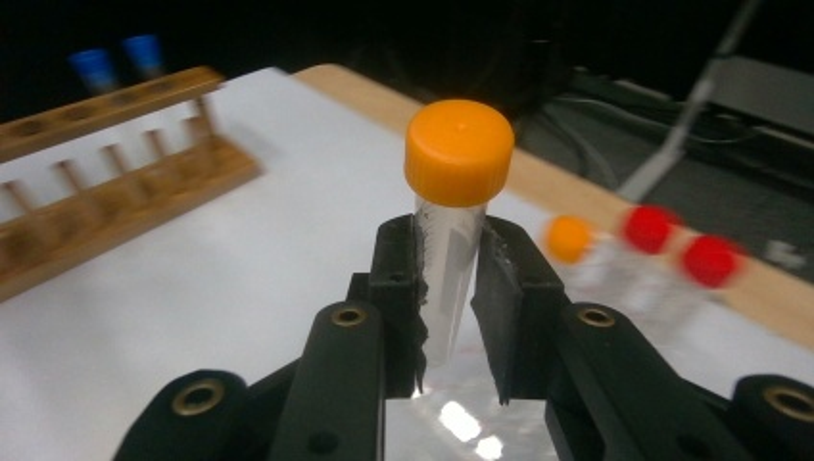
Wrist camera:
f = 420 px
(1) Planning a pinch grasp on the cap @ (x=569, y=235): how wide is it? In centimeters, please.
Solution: 1.8cm
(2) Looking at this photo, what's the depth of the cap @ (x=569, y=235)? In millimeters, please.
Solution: 176mm
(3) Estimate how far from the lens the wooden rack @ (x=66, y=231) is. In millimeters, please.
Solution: 315mm
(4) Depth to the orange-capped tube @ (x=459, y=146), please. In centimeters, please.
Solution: 6.3cm
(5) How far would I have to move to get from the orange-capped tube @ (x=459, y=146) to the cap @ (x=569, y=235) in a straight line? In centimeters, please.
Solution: 12.9cm
